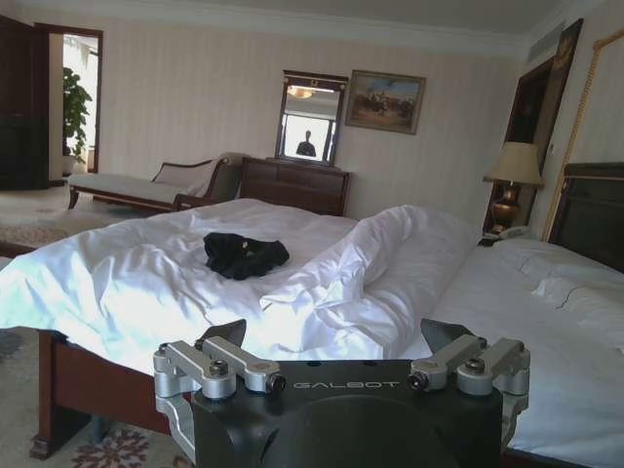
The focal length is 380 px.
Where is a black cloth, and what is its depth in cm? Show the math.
Position in the image: (237, 257)
Edges: (205, 252), (281, 264)
Size in pixels = sqrt((281 - 205)**2 + (264 - 252)**2) = 77 px
Real size ~ 24.4 cm
Depth = focal length * real size / size in pixels = 380 * 24.4 / 77 = 120.4 cm
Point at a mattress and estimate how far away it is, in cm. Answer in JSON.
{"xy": [572, 419], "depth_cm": 86.5}
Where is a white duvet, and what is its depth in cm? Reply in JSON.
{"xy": [127, 288], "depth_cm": 96.2}
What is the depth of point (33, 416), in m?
1.320
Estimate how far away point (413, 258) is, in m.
1.287
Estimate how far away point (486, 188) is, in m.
4.126
